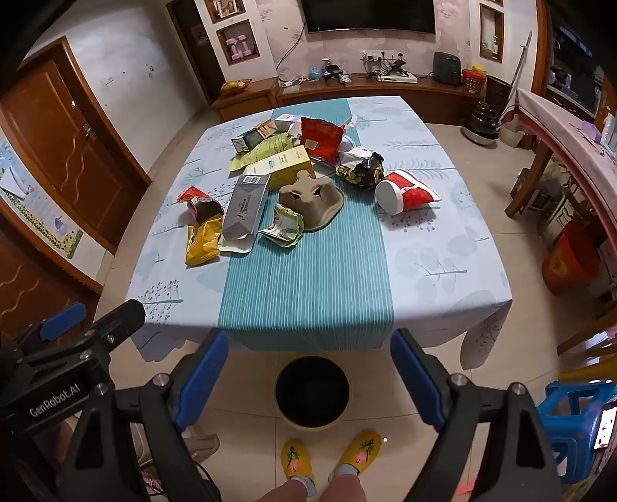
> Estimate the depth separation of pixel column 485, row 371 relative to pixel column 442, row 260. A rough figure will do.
The gap is 16 in.
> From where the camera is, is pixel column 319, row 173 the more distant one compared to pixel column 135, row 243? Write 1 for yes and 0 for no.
0
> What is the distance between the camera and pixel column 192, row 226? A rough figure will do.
Pixel column 192, row 226 sits about 15 in away.
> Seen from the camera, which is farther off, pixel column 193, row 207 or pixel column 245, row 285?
pixel column 193, row 207
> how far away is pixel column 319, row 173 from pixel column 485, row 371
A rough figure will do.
They're about 38 in apart.
